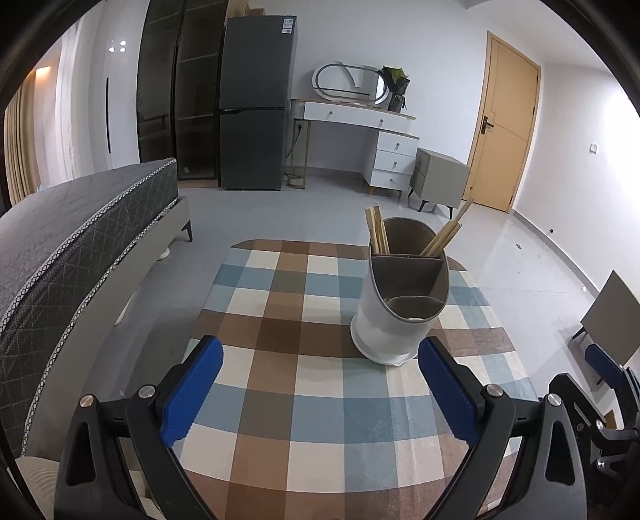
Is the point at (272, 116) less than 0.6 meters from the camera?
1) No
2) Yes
1

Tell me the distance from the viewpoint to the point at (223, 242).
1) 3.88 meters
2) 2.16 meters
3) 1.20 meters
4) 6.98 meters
3

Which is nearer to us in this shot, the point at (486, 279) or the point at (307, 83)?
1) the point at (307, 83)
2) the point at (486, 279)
2

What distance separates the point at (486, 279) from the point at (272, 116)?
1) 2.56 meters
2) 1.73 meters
2

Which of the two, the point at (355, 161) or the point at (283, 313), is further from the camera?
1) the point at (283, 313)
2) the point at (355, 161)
2

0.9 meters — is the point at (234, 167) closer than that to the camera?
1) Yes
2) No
2

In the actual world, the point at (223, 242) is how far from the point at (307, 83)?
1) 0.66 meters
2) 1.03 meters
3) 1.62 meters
3

